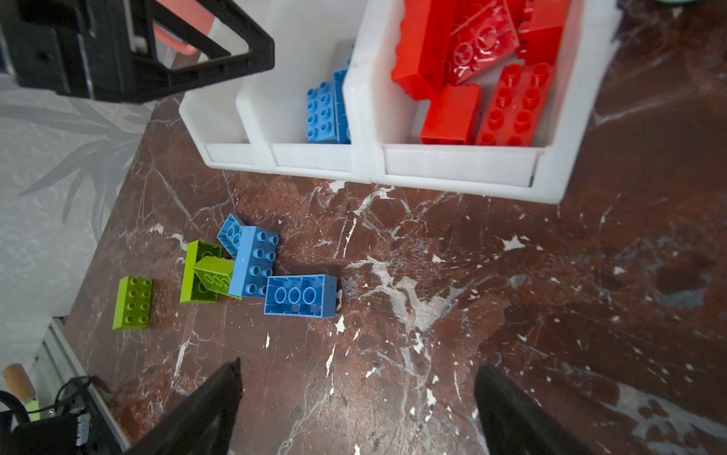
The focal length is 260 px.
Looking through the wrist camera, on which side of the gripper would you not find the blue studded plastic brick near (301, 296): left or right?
Right.
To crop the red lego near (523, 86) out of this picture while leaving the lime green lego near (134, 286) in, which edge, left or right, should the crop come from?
Right.
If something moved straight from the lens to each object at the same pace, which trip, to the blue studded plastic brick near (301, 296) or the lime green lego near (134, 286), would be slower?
The lime green lego.
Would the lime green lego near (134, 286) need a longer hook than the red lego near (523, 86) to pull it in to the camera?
Yes.
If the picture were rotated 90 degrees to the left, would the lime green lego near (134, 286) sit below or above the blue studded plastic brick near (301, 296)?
Below.
